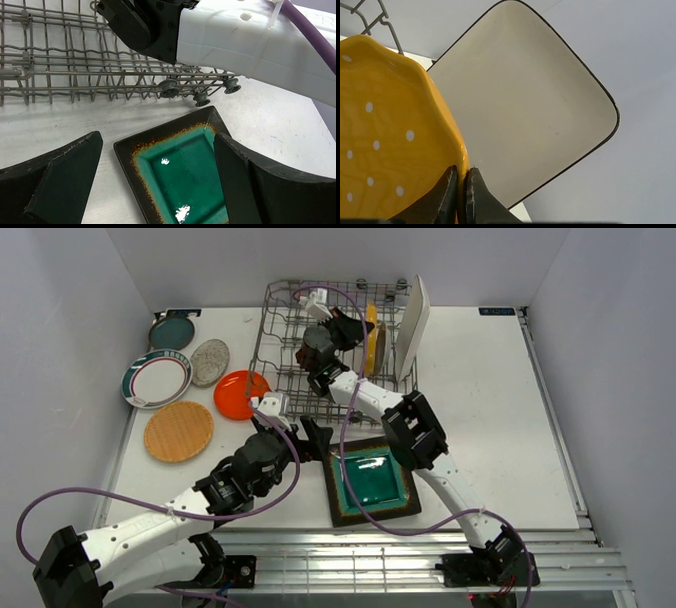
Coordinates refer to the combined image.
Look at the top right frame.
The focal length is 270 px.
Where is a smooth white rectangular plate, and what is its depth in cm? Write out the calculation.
Position in the image: (528, 105)
Endpoints: (469, 27), (568, 168)
Span in the image = √((568 - 469)² + (168 - 27)²) = 172 px
Real span ≈ 15.6 cm
Distance = focal length · real span / span in the image = 270 · 15.6 / 172 = 24.5 cm
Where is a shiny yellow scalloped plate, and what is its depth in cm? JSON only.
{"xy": [357, 146], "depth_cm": 18.5}
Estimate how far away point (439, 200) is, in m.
0.093
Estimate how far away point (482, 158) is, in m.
0.248
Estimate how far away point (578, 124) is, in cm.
21.8
